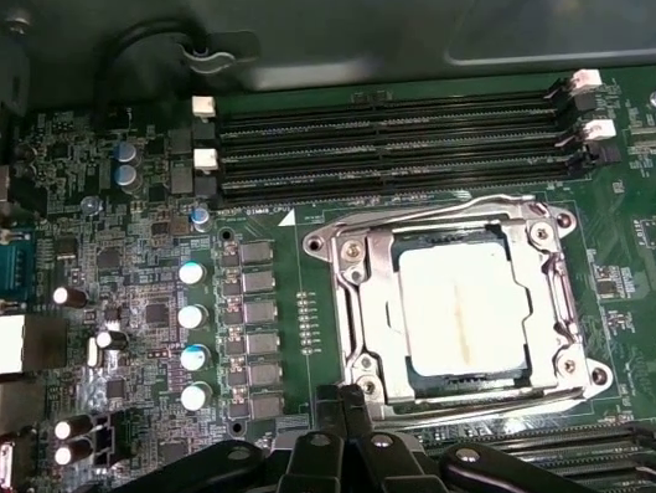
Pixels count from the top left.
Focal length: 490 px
[request] Which side edge of the image is the silver cpu cover at (455, 304) close to, left or right?
A) left B) right
[reply] B)
[request] Would the green motherboard at (634, 250) appear on the right or left if this photo were shown mirrored?
A) left B) right
[reply] A)
[request] Suppose the lens faces north horizontally: is the green motherboard at (634, 250) more to the east or west of the image centre?
A) east B) west
[reply] A)
